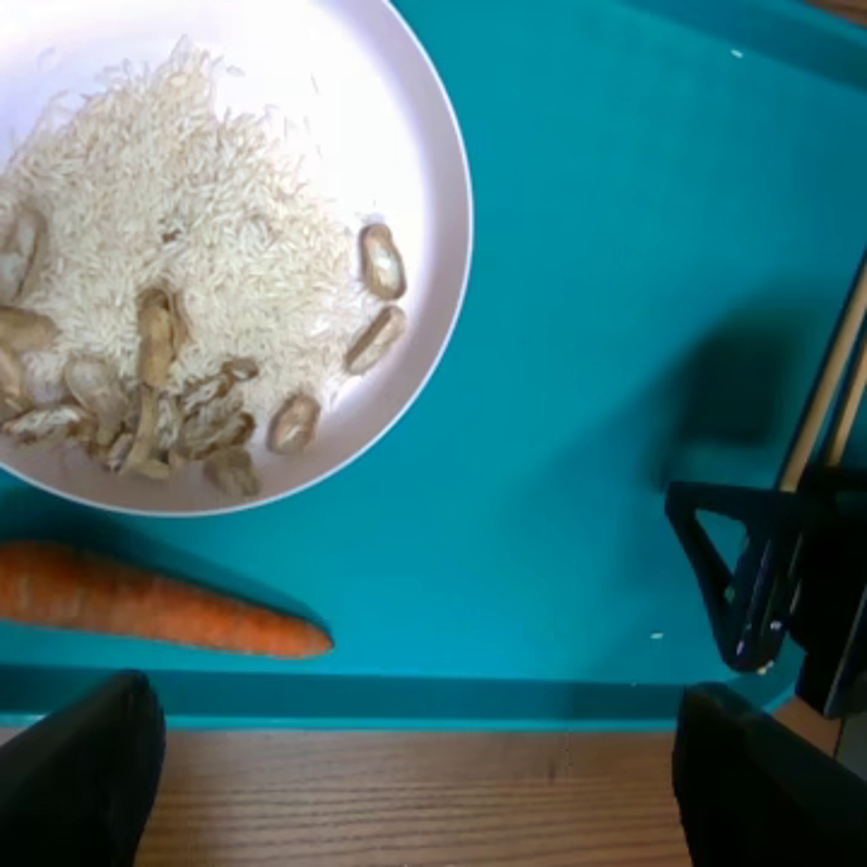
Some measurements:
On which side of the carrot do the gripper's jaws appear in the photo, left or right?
right
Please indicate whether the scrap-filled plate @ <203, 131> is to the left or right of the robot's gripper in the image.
left
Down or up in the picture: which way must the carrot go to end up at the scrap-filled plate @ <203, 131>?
up
